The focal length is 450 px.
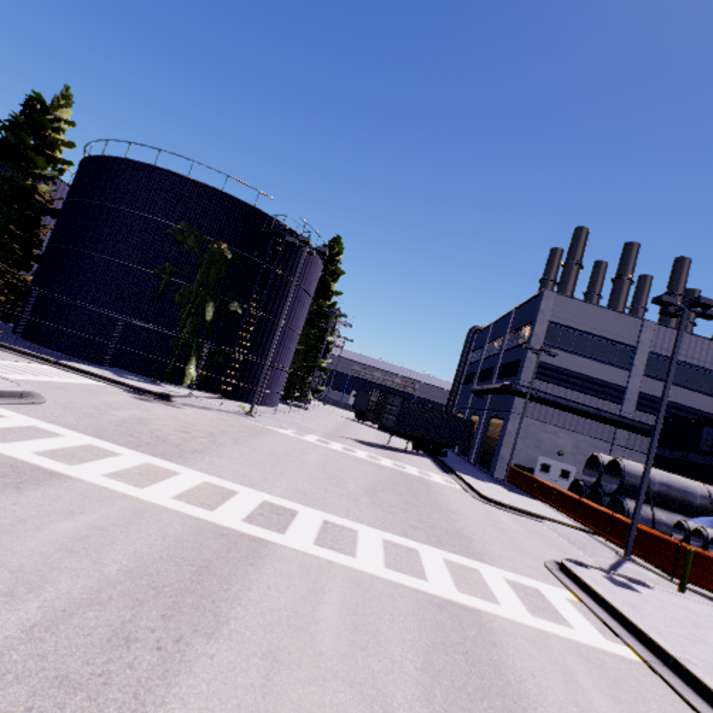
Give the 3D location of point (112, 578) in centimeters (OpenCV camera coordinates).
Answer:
(-282, 258, 542)

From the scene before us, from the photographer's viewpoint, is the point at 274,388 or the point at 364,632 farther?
the point at 274,388

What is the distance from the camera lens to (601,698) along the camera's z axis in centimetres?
602

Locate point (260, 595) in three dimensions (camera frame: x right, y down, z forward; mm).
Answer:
(-1240, 3134, 6042)

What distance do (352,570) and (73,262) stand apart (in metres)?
27.7

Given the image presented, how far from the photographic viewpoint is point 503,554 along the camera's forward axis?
12094mm

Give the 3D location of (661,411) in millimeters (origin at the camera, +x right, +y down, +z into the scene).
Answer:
(11712, 2098, 17031)

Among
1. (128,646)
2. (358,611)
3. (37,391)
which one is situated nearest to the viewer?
(128,646)

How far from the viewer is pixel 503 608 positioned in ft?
26.8

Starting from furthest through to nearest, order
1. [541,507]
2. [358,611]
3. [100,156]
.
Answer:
[100,156], [541,507], [358,611]

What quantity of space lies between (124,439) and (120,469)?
9.13 ft

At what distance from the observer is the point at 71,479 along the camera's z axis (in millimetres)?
8136

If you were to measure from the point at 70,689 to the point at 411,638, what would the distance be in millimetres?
4007

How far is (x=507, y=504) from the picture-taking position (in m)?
20.1

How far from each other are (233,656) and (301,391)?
39931 millimetres

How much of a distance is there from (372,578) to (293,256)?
88.0 feet

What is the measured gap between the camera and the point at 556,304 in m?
35.2

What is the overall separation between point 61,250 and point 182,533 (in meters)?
27.7

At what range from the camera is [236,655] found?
15.4 ft

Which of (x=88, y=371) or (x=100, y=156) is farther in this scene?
(x=100, y=156)

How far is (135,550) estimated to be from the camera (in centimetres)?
627

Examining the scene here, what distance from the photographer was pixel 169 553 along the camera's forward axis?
648 cm

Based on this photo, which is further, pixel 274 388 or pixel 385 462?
pixel 274 388
